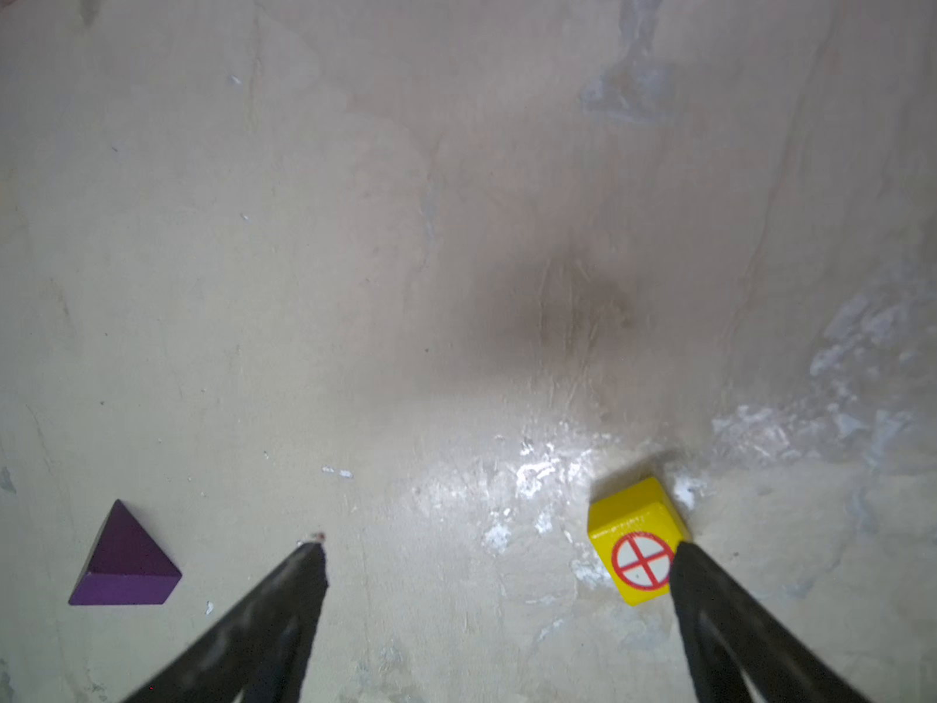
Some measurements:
With respect to the fingertips, the yellow crossed-circle cube at (636,539) shows up on the right side of the frame.
Left/right direction to push the yellow crossed-circle cube at (636,539) to the purple roof-shaped block at (125,560): left.
Relative to the yellow crossed-circle cube at (636,539), the purple roof-shaped block at (125,560) in camera depth is farther.
